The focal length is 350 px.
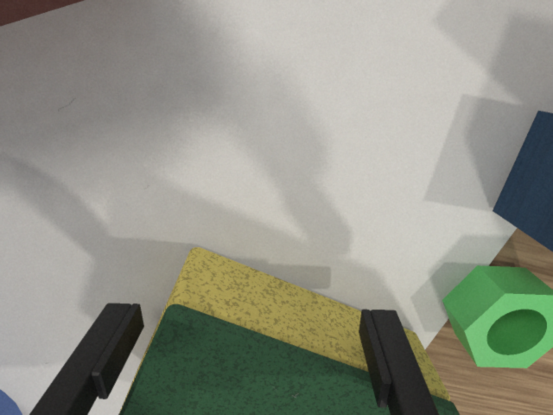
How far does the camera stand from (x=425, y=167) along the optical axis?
11.5 centimetres

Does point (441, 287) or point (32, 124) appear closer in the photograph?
point (32, 124)

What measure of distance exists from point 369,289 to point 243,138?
0.240ft

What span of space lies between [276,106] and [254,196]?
30mm

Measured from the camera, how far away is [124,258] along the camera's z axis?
0.125 metres

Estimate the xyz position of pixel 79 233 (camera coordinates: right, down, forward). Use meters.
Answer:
(-0.068, 0.009, 0.121)

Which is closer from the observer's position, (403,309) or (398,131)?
(398,131)

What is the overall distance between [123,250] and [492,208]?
0.129 m

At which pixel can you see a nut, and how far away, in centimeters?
(511, 330), 13.3 centimeters

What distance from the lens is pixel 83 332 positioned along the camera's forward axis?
0.138 metres

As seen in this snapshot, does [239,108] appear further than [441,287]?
No

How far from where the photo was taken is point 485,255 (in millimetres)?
128

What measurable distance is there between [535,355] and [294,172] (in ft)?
0.355

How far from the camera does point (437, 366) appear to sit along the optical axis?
15.3 centimetres

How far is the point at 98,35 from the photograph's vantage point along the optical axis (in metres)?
0.097

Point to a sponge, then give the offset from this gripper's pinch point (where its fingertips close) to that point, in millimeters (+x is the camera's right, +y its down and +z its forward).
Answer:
(257, 350), offset (3, 3, -18)

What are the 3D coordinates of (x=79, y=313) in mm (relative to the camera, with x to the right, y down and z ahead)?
(-75, 41, 134)

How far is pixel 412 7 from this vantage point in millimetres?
96

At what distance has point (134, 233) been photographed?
12.2cm
